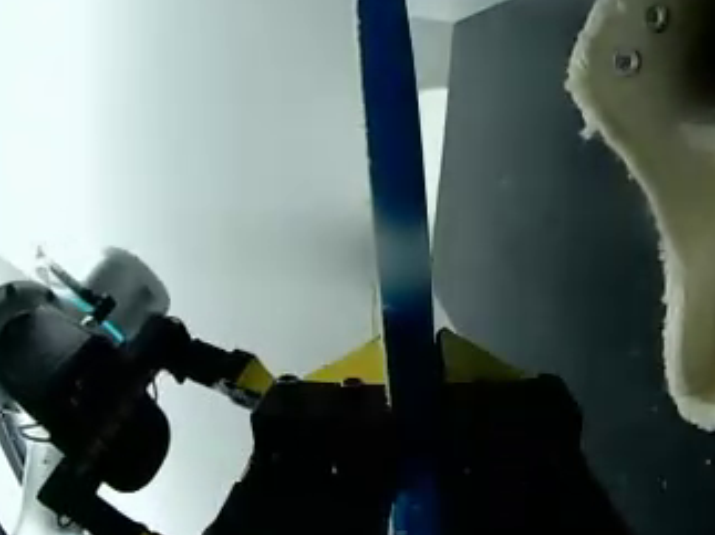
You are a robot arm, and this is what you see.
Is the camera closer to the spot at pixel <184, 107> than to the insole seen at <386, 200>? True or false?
false
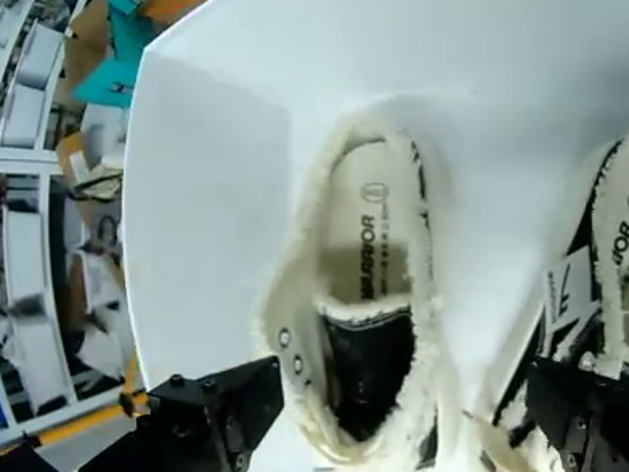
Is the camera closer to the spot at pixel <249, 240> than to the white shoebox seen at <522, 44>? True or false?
false
